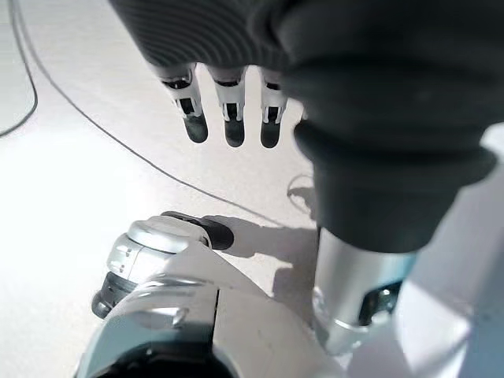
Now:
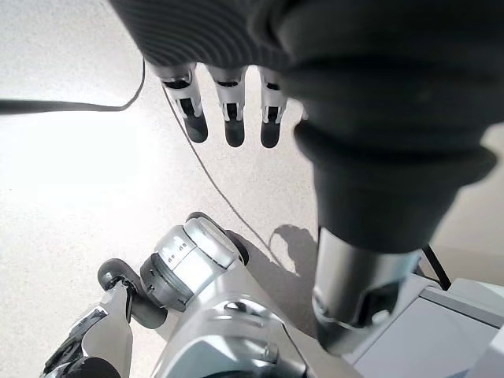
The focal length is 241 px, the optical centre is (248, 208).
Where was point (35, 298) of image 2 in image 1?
[45, 353]
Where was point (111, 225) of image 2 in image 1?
[84, 258]
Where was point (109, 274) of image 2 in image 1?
[102, 303]
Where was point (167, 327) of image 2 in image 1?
hidden
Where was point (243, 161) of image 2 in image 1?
[189, 144]
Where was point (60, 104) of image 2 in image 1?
out of view
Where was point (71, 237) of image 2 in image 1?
[51, 284]
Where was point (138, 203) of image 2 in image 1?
[101, 226]
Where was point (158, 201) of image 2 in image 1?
[121, 217]
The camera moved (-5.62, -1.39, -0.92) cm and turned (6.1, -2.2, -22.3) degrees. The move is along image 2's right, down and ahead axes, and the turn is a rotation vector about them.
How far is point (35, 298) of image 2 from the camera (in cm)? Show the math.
In image 1: (45, 353)
Lens distortion: small
With the camera's turn undone = (45, 353) rotated by (-6.1, 2.2, 22.3) degrees = (5, 293)
Parallax in x = 5 - 35 = -30 px
Pixels from centre = 5 - 248 = -243 px
Depth = (focal length * move right - pixels from centre * move ahead) / parallax = (241 * (-5.62) - (-243) * (-0.92)) / (-30) = (-1354.42 - 223.56) / (-30) = -1577.98 / (-30) = 52.6 cm
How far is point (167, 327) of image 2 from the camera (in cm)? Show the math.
In image 1: hidden, so can't triangulate
Depth by eye: about 59.9 cm
